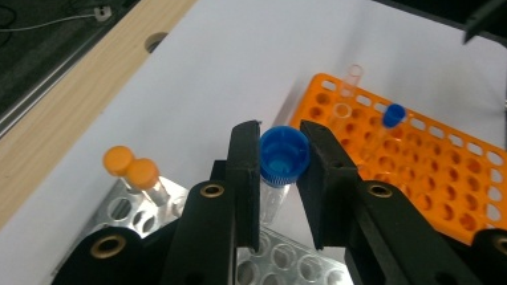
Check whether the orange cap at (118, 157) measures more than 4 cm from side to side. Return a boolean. false
